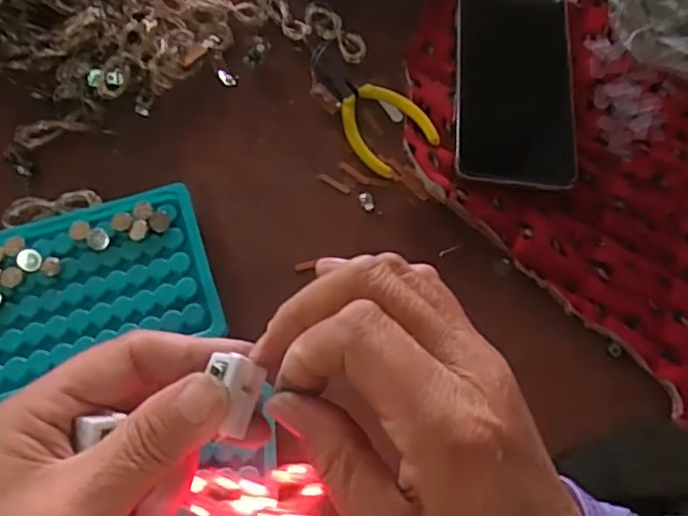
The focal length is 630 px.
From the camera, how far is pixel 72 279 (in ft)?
1.118

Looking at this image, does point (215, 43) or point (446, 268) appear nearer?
point (446, 268)

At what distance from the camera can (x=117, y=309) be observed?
1.105 feet

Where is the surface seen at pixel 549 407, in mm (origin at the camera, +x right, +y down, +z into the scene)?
(115, 84, 351)

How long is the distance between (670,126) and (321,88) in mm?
234

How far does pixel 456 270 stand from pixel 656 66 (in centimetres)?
21.5

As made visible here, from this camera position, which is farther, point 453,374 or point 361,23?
point 361,23

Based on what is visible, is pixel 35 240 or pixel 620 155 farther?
pixel 620 155

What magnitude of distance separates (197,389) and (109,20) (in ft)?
0.967

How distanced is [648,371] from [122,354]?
0.285 m

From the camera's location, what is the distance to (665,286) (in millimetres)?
374

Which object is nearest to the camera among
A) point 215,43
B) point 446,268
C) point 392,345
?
point 392,345

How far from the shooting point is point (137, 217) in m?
0.353

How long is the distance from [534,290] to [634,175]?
10.8 cm

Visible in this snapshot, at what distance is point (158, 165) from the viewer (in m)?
0.404

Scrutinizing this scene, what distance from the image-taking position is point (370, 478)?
0.654ft

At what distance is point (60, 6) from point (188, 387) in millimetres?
335

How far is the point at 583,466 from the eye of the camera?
90.8 cm

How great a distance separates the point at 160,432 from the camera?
8.02 inches

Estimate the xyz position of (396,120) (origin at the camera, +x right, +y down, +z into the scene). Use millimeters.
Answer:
(35, -92, 420)

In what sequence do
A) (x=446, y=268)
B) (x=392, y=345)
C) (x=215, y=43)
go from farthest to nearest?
(x=215, y=43)
(x=446, y=268)
(x=392, y=345)

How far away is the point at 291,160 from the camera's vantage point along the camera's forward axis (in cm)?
40.7

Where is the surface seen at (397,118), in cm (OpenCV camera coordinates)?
(3.6, -9.3, 42.0)
